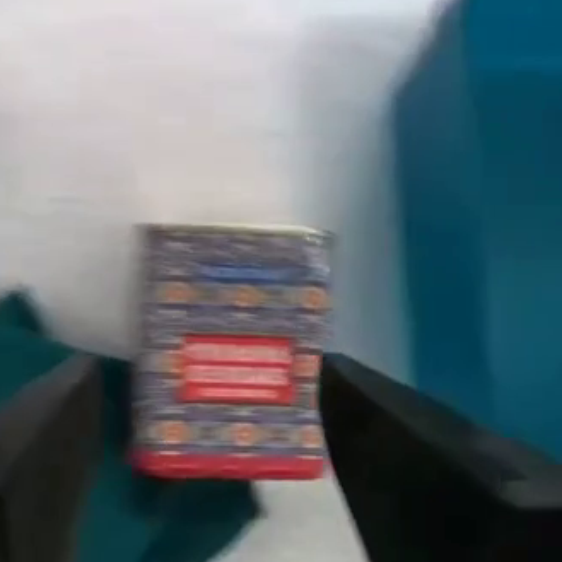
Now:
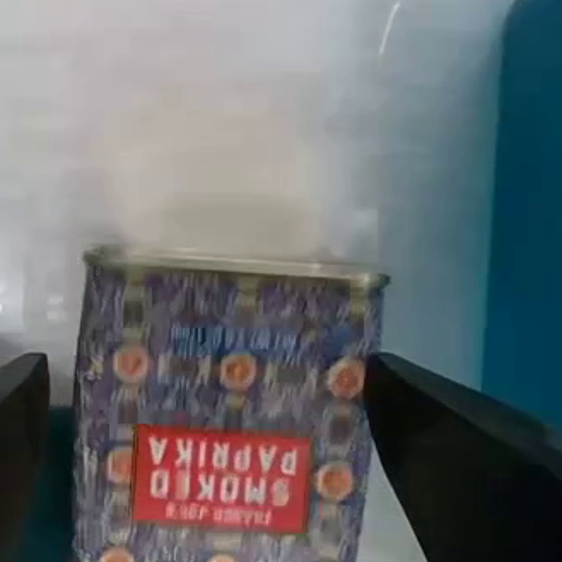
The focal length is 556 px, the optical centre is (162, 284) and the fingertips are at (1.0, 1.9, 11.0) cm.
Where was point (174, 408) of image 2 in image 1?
[206, 321]
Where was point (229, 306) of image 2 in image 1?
[236, 253]
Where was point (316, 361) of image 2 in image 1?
[292, 287]
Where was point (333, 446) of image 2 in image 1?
[307, 343]
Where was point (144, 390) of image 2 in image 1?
[186, 310]
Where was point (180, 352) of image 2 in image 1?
[207, 284]
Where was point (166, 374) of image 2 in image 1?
[200, 299]
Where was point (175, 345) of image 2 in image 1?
[204, 279]
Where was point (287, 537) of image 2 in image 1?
[283, 406]
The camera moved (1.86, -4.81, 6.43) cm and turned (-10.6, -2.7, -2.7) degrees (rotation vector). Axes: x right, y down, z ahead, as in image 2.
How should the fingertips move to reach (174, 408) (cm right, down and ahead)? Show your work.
Match in image 1: (206, 321)
Lens distortion: small
Corrected for the turn = (206, 321) rotated by (10.6, 2.7, 2.7) degrees = (233, 220)
Disparity in y = 220 - 408 = -188 px
Pixels from centre = 220 - 284 = -64 px
Depth = (focal length × move down - pixels from centre × move ahead) / disparity = (556 × (-4.81) - (-64) × 6.43) / (-188) = (-2674.36 - (-411.52)) / (-188) = -2262.84 / (-188) = 12.0 cm
Right of the camera = (x - centre x) × depth / focal length = (174 - 162) × 12.0 / 556 = 0.3 cm
Down from the camera = (y - centre y) × depth / focal length = (408 - 284) × 12.0 / 556 = 2.7 cm
Offset = (right, down, depth) - fingertips = (0.3, 2.7, 12.0) - (1.0, 1.9, 11.0) = (-0.7, 0.8, 1.0) cm
Between the fingers? maybe
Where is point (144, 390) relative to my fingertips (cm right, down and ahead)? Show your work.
Match in image 1: (186, 310)
Lens distortion: small
Corrected for the turn = (186, 310) rotated by (10.6, 2.7, 2.7) degrees = (214, 208)
Disparity in y = 208 - 390 = -182 px
Pixels from centre = 208 - 284 = -76 px
Depth = (focal length × move down - pixels from centre × move ahead) / disparity = (556 × (-4.81) - (-76) × 6.43) / (-182) = (-2674.36 - (-488.68)) / (-182) = -2185.68 / (-182) = 12.0 cm
Right of the camera = (x - centre x) × depth / focal length = (144 - 162) × 12.0 / 556 = -0.4 cm
Down from the camera = (y - centre y) × depth / focal length = (390 - 284) × 12.0 / 556 = 2.3 cm
Offset = (right, down, depth) - fingertips = (-0.4, 2.3, 12.0) - (1.0, 1.9, 11.0) = (-1.4, 0.4, 1.0) cm
Between the fingers? maybe
